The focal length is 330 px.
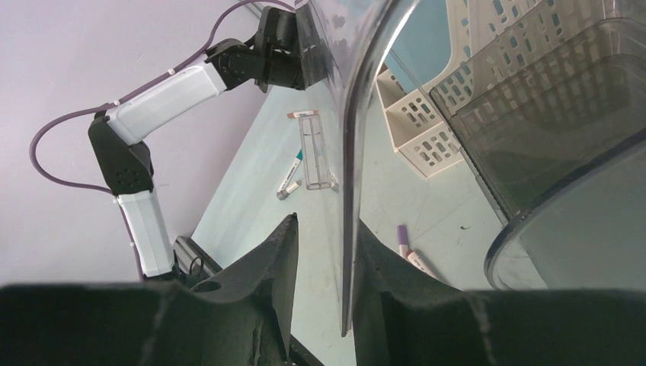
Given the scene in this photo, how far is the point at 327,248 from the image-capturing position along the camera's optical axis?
566 millimetres

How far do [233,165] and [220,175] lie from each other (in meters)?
0.115

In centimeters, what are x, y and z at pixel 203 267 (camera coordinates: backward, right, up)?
(-80.9, -30.3, -20.7)

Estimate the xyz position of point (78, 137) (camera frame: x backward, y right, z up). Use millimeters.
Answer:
(-806, -613, 113)

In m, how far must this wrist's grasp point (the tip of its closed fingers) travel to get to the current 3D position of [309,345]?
0.422

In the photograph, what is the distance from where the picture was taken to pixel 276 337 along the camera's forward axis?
0.258 ft

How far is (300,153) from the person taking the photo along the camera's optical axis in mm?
744

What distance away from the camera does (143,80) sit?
87.2 cm

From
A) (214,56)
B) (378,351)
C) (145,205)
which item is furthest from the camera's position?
(145,205)

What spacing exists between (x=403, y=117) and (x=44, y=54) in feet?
2.689

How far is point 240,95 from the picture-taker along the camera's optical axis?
1046mm

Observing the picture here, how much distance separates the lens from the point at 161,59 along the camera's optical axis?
0.890m

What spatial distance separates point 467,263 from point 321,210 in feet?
0.957

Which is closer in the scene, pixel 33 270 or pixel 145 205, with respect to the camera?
pixel 145 205

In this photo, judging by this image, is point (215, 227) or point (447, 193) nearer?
point (447, 193)

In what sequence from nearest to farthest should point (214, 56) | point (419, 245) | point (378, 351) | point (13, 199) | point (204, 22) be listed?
1. point (378, 351)
2. point (419, 245)
3. point (214, 56)
4. point (13, 199)
5. point (204, 22)

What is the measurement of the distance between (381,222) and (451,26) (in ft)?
0.951

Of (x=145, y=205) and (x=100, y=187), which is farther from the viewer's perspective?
(x=100, y=187)

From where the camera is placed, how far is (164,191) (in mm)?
958

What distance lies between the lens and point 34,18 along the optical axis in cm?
72.2

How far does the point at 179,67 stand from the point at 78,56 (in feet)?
1.539

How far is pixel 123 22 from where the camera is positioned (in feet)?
2.692

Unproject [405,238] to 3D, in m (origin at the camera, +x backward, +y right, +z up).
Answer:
(-0.468, 0.114, -0.078)

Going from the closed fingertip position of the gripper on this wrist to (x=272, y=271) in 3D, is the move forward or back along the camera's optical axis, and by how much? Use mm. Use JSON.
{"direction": "back", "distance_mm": 66}

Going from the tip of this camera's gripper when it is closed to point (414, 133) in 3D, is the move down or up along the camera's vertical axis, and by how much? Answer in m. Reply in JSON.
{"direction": "up", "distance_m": 0.093}

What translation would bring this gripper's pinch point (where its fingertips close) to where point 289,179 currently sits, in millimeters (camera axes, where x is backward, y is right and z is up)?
(-581, -78, 25)

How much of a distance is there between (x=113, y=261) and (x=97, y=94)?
1.476ft
